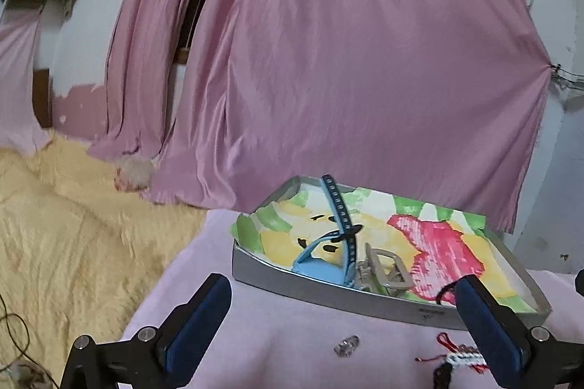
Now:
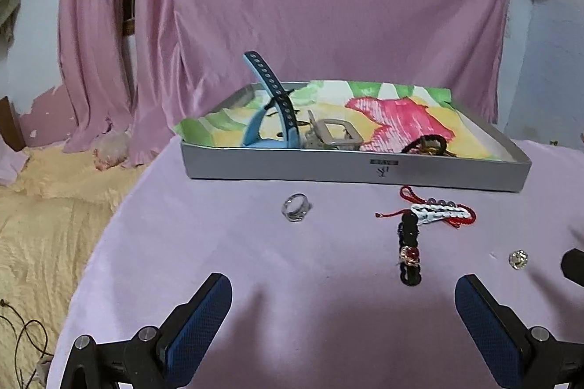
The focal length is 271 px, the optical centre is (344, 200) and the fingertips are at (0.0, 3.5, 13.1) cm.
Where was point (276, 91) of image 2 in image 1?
[345, 224]
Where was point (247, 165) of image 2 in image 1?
[301, 289]
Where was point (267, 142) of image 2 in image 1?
[317, 262]
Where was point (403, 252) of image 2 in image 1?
out of view
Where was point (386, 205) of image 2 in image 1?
[425, 349]
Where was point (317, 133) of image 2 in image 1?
[372, 270]
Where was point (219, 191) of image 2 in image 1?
[267, 307]
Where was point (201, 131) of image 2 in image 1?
[251, 230]
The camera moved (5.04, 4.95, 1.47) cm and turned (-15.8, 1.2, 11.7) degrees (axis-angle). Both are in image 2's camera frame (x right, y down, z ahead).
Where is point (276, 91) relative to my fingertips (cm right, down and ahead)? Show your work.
In image 1: (345, 224)
Lens distortion: too large to triangulate
Estimated depth ≈ 20.4 cm
Right of the camera ≈ -5.5 cm
Down from the camera ≈ -8.9 cm
From the fingertips = (right, down, depth) - fingertips = (-5.5, -8.9, 20.4) - (0.0, 3.5, 13.1) = (-5.5, -12.4, 7.3) cm
If I closed now, would that point be between the fingertips? no
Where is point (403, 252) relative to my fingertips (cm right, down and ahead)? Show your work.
In image 1: out of view, so can't triangulate
Estimated depth ≈ 16.0 cm
Right of the camera ≈ 3.6 cm
Down from the camera ≈ 3.2 cm
From the fingertips = (right, down, depth) - fingertips = (3.6, 3.2, 16.0) - (0.0, 3.5, 13.1) = (3.6, -0.3, 2.9) cm
If I closed now, would that point be between the fingertips? no
